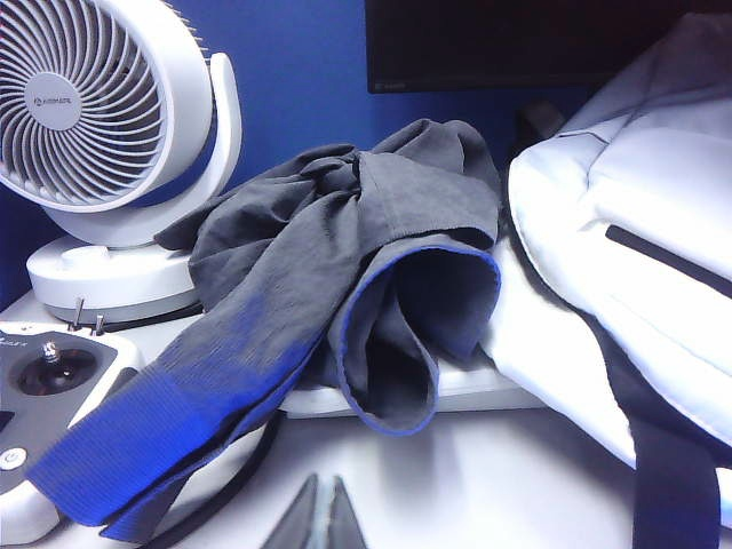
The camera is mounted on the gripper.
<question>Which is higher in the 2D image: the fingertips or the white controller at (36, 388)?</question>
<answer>The white controller at (36, 388) is higher in the 2D image.</answer>
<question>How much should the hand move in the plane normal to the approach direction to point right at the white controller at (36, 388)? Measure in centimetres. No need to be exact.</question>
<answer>The gripper should go 20cm left and 14cm down.</answer>
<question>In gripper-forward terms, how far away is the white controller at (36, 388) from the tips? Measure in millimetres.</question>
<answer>Around 181mm forward.</answer>
